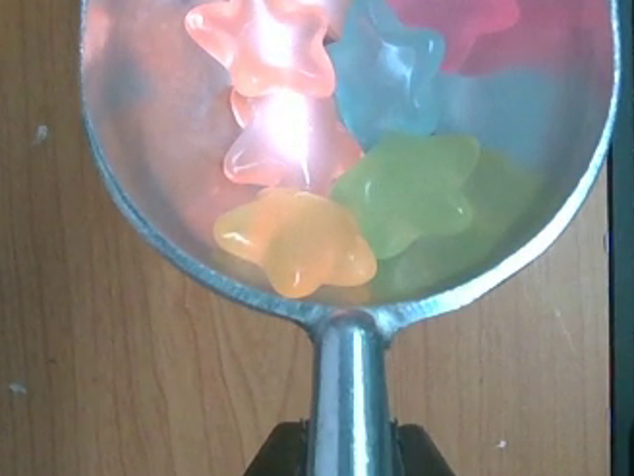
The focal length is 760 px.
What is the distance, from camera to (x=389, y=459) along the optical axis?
0.251ft

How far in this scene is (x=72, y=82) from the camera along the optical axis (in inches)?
10.58

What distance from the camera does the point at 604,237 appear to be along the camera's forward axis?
27.2 cm

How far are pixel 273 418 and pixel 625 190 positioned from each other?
153 mm

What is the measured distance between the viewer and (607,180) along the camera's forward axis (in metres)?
0.27

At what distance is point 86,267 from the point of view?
0.27m

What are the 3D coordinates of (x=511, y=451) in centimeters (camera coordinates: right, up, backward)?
(7.1, -7.8, -27.7)

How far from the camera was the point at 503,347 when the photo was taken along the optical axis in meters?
0.28

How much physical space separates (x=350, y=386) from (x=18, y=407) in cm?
23.1

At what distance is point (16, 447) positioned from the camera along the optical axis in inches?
10.89

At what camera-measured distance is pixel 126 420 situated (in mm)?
276

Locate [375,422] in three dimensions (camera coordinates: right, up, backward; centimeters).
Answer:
(0.6, -1.8, -7.7)

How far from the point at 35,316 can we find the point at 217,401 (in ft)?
0.23

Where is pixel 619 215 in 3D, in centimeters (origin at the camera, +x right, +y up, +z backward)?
(11.2, 0.8, -27.5)

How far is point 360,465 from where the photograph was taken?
7.3 cm

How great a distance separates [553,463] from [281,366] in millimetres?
106
